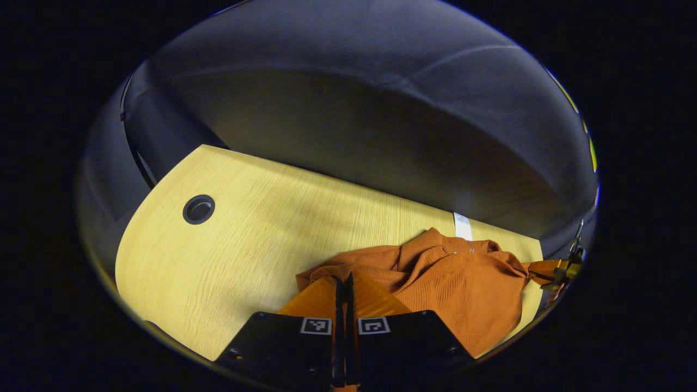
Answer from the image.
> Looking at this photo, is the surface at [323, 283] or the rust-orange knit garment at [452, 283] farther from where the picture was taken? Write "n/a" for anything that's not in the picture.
rust-orange knit garment at [452, 283]
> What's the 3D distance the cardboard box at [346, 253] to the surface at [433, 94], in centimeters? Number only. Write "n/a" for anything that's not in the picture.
n/a
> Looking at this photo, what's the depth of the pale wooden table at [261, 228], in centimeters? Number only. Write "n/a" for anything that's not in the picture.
21.1
